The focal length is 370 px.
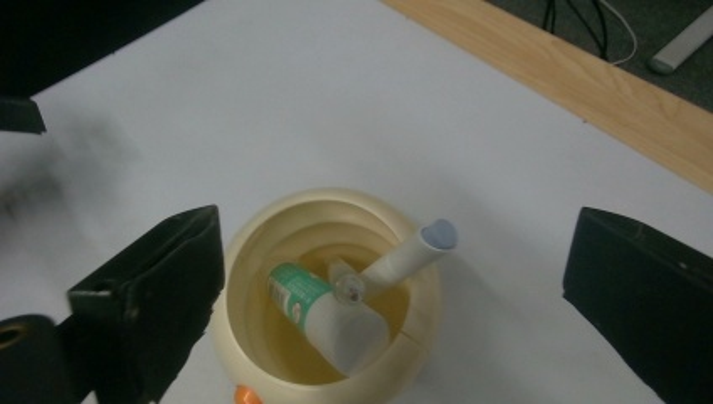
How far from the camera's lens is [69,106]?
1.183 feet

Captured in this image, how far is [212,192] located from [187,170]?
3.6 centimetres

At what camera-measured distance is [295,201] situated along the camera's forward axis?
17.3 cm

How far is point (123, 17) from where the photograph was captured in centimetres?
43.7

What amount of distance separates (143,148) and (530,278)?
0.33 meters

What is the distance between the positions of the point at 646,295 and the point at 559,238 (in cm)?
20.6

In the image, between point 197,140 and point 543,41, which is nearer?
point 197,140

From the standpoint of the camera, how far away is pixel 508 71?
1.176ft

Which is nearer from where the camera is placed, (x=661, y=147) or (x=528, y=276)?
(x=528, y=276)

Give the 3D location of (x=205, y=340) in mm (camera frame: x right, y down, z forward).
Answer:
(-99, 92, 241)

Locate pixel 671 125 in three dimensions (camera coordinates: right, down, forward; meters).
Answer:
(0.272, -0.066, 0.312)

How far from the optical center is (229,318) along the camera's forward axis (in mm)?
149

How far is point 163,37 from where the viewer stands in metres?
0.40

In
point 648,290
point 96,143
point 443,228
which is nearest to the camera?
point 648,290

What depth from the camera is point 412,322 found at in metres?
0.14

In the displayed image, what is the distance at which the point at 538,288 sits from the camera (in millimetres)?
239

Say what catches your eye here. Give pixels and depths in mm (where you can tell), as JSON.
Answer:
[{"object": "green-and-white tube", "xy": [325, 317], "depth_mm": 140}, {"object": "clear-tipped pen", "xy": [347, 281]}, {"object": "grey cap", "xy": [441, 234], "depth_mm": 123}, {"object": "cup", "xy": [253, 253], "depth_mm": 176}]

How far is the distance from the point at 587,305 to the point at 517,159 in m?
0.23
